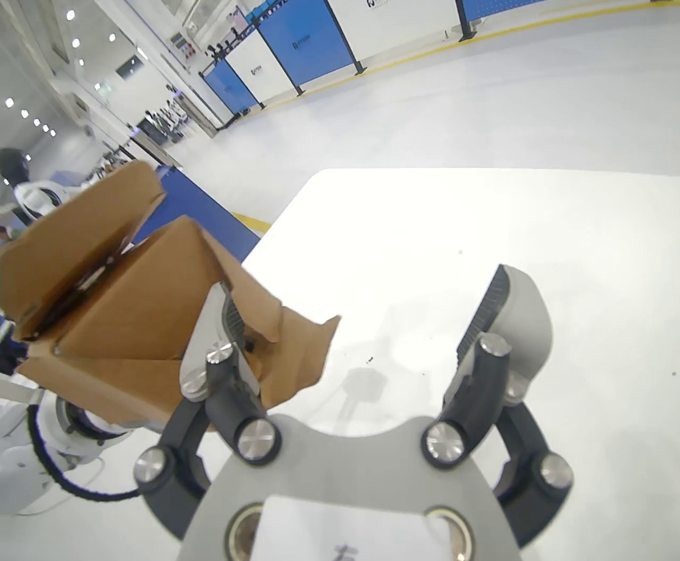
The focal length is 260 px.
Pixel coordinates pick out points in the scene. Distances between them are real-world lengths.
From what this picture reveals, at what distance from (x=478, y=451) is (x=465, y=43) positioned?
3319 millimetres

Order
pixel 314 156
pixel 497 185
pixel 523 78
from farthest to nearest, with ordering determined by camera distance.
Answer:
pixel 314 156
pixel 523 78
pixel 497 185

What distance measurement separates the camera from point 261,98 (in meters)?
4.453

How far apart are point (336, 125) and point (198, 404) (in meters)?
3.006

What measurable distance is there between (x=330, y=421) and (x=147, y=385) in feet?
0.958

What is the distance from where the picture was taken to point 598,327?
25.7 cm

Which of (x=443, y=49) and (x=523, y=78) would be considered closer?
(x=523, y=78)

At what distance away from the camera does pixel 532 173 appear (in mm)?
397

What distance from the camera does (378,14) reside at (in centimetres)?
264.9

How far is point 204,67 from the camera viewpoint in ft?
14.449

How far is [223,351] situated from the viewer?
84 mm

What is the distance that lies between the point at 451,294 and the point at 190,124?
244.92 inches

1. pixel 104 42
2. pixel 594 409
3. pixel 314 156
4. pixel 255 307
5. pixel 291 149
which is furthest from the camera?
pixel 104 42

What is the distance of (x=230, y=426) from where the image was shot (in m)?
0.064

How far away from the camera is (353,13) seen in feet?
9.014

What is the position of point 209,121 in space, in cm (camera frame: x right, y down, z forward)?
(-269.6, -284.0, 474.6)

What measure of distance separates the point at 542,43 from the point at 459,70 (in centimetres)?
59.5

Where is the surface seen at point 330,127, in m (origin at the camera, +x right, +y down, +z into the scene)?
(-0.183, -1.506, 2.697)

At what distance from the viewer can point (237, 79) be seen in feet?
14.099

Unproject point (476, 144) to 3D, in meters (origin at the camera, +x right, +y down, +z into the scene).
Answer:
(0.758, -0.732, 1.501)

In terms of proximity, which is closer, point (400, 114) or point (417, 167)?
point (417, 167)

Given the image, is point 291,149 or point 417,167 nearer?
point 417,167

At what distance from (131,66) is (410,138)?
18.638ft
